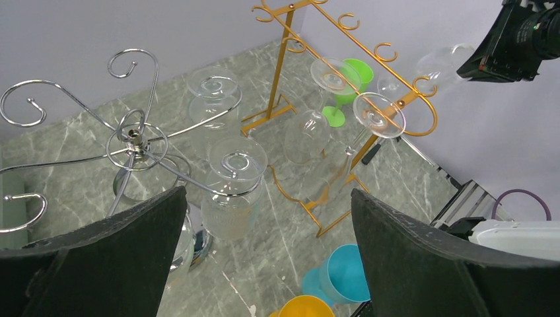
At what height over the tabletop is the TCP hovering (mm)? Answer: approx. 441 mm
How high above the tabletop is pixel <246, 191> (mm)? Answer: approx. 340 mm
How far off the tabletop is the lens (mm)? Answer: approx. 575 mm
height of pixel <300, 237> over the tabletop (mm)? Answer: approx. 0 mm
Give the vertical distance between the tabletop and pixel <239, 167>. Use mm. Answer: approx. 337 mm
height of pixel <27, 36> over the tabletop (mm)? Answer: approx. 193 mm
